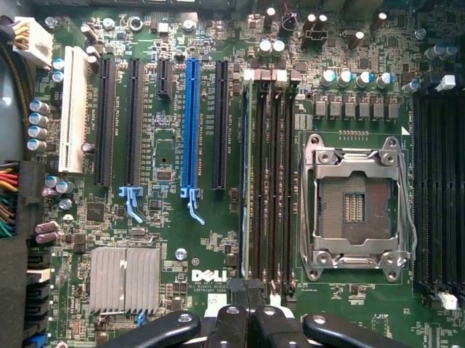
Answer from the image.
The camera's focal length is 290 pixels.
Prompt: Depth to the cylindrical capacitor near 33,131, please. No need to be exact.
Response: 196 mm

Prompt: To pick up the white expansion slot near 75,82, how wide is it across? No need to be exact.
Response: 15 mm

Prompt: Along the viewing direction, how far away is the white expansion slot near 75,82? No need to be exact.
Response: 195 mm

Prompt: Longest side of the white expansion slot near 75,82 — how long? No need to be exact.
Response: 86 mm

